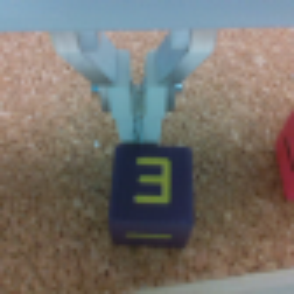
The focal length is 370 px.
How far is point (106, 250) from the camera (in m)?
0.172
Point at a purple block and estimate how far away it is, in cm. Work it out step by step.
Pixel: (152, 204)
Opposite edges: (113, 196), (190, 196)
Apparent size = 190 - 113 = 77 px
Actual size ≈ 3.1 cm
Distance from the camera = focal length * actual size / apparent size = 370 * 3.1 / 77 = 14.9 cm
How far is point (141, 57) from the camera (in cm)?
23.4
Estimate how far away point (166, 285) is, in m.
0.165
